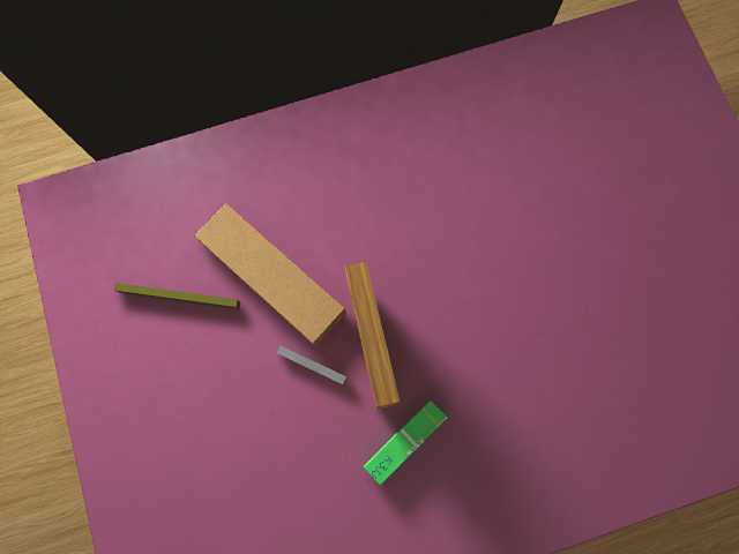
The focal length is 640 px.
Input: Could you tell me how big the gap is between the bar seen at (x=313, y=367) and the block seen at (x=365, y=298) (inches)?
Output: ~1 inch
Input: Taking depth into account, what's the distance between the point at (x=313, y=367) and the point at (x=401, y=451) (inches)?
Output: ~5 inches
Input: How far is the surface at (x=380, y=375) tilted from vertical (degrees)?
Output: ~90 degrees
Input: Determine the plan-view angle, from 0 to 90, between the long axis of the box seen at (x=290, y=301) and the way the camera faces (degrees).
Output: ~46 degrees
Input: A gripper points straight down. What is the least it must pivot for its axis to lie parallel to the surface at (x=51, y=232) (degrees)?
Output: ~90 degrees
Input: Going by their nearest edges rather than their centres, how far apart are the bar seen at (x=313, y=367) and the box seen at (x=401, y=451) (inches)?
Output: ~3 inches
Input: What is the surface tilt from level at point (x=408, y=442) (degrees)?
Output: ~0 degrees
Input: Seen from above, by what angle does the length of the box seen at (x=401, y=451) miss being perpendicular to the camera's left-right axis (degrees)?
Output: ~48 degrees
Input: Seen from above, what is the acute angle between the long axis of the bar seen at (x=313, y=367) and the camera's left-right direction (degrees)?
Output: ~25 degrees
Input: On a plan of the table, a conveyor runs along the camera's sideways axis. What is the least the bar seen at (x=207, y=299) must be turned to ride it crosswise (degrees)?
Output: ~80 degrees
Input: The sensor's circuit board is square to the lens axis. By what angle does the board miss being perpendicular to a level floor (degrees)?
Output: ~77 degrees
